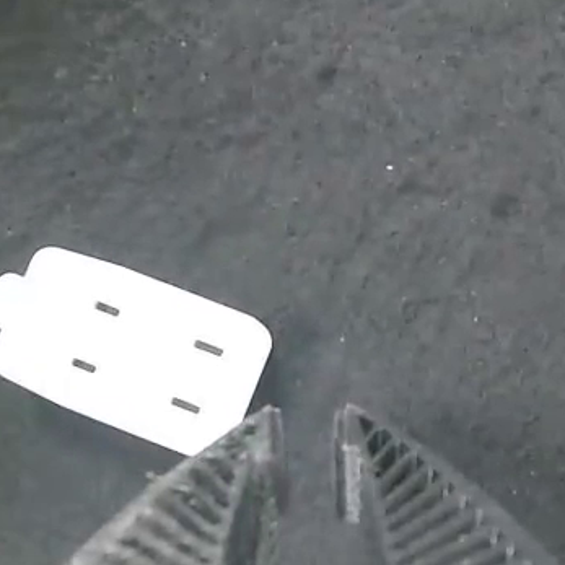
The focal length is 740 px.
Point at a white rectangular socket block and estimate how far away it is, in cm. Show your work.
Pixel: (129, 350)
Opposite edges: (92, 417), (147, 277)
Apparent span = √((147 - 92)² + (417 - 277)²) = 150 px
Physical span ≈ 2.9 cm
Depth = focal length · physical span / apparent span = 740 · 2.9 / 150 = 14.3 cm
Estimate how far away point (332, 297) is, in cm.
16.5
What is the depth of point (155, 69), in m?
0.167
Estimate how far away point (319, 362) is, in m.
0.163
